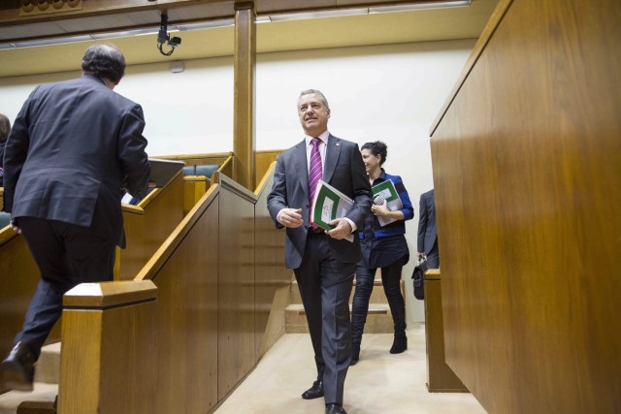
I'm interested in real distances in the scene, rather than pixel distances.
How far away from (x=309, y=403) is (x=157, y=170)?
1.21 meters

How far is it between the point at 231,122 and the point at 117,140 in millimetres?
3901

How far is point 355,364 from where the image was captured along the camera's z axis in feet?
8.62

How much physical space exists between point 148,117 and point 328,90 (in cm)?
223

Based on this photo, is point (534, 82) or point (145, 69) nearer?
point (534, 82)

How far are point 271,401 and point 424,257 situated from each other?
174 centimetres

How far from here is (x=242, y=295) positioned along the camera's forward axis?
2.48 meters

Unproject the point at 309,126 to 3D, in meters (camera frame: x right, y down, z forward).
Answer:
(-0.01, -0.37, 2.10)

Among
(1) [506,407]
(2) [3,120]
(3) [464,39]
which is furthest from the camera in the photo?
(3) [464,39]

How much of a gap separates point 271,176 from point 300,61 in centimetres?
219

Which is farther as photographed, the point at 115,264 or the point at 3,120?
the point at 3,120

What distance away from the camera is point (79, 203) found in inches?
56.6

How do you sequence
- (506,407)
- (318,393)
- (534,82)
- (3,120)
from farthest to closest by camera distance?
(3,120) > (318,393) > (506,407) > (534,82)

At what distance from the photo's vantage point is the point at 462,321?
1.32 metres

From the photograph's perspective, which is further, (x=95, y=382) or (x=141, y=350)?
(x=141, y=350)

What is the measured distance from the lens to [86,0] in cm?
389

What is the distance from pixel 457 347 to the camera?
141 centimetres

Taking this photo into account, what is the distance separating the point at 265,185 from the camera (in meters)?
3.42

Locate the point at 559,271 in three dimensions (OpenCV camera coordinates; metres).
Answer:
(0.37, 0.10, 0.68)

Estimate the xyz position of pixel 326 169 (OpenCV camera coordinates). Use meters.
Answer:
(0.07, -0.17, 2.04)

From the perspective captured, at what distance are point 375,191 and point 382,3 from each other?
5.77 feet

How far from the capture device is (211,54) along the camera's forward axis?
5.47 m

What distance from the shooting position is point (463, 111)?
1.21 meters
